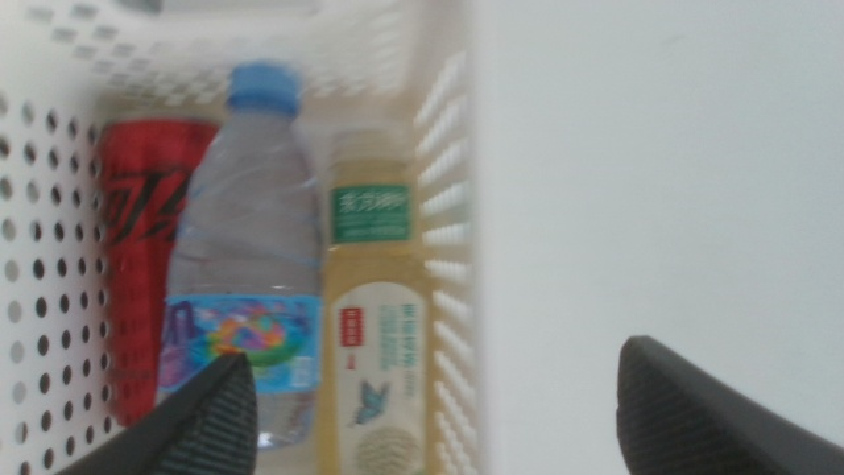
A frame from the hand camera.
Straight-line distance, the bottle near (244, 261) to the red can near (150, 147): 8.7cm.
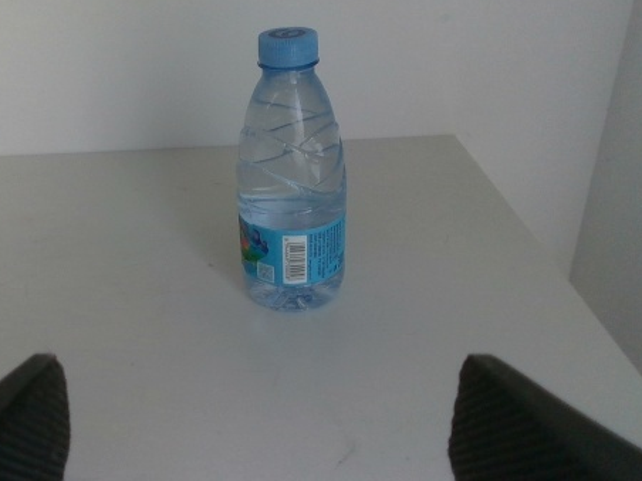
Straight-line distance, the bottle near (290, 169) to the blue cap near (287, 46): 6.7cm.
